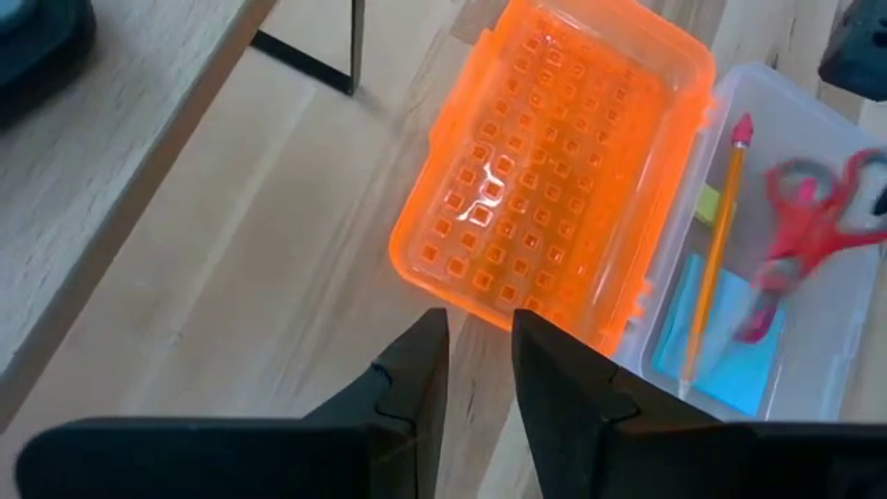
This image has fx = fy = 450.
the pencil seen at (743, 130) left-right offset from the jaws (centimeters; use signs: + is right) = 18.9
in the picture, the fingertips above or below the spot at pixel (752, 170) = below
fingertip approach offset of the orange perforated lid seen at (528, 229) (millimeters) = 164
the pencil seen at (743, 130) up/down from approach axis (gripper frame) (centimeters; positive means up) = 3.1
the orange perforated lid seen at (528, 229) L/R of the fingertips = right
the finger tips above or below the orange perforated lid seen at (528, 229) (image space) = below
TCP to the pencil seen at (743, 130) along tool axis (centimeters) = 21.5
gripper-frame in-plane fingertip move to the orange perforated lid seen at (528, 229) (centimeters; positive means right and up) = 3.9, -2.3
